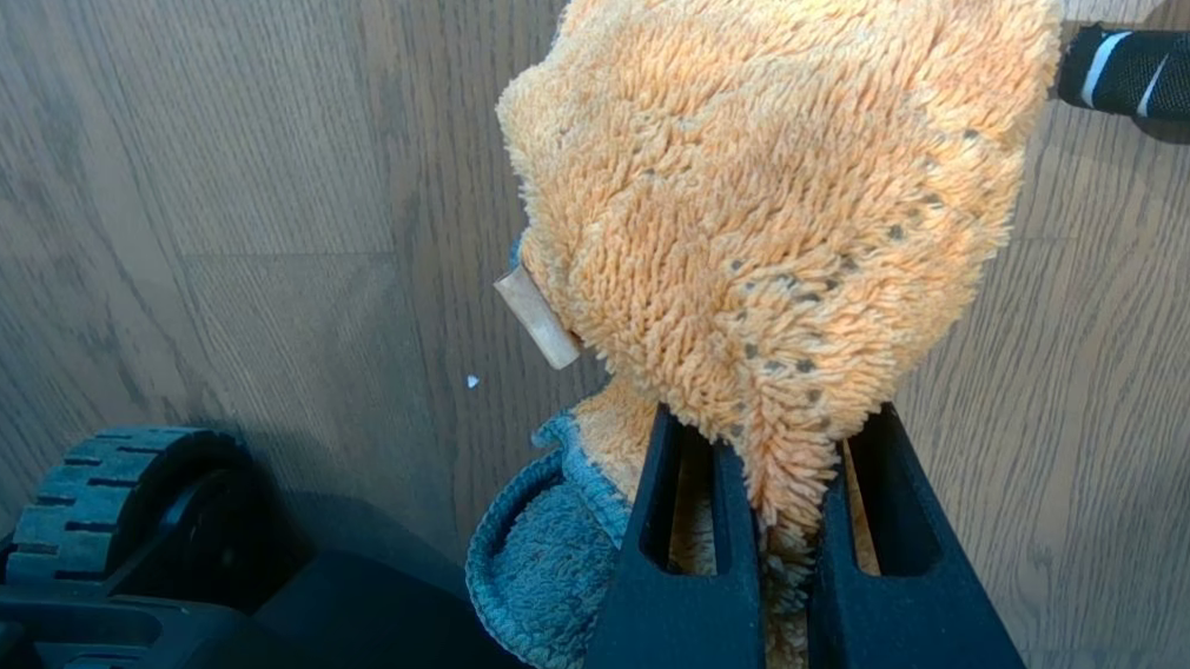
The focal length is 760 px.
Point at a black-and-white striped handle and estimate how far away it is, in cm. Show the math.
Position in the image: (1138, 72)
Endpoints: (1157, 118), (1162, 31)
Size in pixels = sqrt((1162 - 1157)^2 + (118 - 31)^2) = 87 px
Actual size ≈ 3.3 cm
Depth = focal length * actual size / size in pixels = 760 * 3.3 / 87 = 28.8 cm
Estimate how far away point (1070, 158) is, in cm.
39.0
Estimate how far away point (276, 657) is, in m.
0.34
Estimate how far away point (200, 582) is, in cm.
43.4
